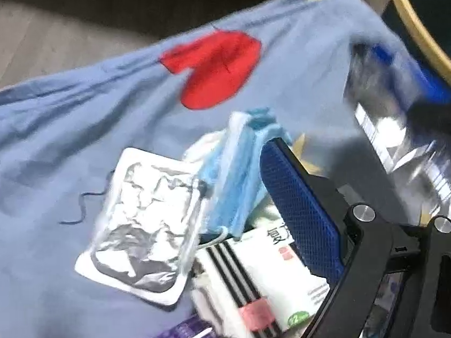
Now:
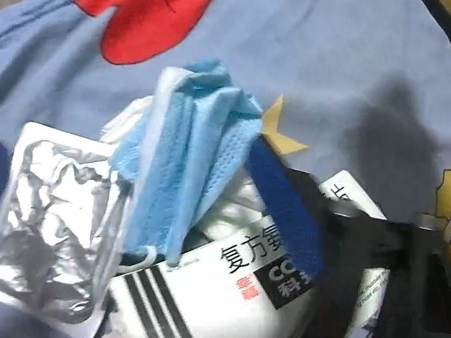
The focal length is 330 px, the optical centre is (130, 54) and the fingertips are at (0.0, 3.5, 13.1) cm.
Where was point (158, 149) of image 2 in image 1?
[233, 162]
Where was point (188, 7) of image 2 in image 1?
[240, 69]
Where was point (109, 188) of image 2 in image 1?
[192, 191]
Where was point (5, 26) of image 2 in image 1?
[107, 76]
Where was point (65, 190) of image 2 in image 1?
[161, 194]
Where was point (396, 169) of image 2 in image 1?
[390, 188]
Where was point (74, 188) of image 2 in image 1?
[167, 192]
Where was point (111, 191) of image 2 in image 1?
[193, 194]
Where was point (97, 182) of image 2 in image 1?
[183, 188]
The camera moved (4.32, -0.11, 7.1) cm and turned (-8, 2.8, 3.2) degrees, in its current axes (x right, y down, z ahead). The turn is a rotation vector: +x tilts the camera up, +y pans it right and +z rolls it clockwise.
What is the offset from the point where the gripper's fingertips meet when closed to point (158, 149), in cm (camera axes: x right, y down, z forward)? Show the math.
Same point in image 1: (233, 162)
Lens distortion: too large to triangulate
Estimated depth ~ 11.5 cm
Right of the camera = (x - centre x) * depth / focal length = (158 - 130) * 11.5 / 330 = 1.0 cm
Down from the camera = (y - centre y) * depth / focal length = (149 - 54) * 11.5 / 330 = 3.3 cm
Offset = (right, down, depth) - fingertips = (1.0, 3.3, 11.5) - (0.0, 3.5, 13.1) = (1.0, -0.2, -1.6) cm
Between the fingers? yes
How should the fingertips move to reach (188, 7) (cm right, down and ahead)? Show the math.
Same point in image 1: (240, 69)
Lens distortion: too large to triangulate
Estimated depth ~ 19.5 cm
Right of the camera = (x - centre x) * depth / focal length = (188 - 130) * 19.5 / 330 = 3.4 cm
Down from the camera = (y - centre y) * depth / focal length = (7 - 54) * 19.5 / 330 = -2.8 cm
Offset = (right, down, depth) - fingertips = (3.4, -2.8, 19.5) - (0.0, 3.5, 13.1) = (3.4, -6.3, 6.4) cm
Between the fingers? no
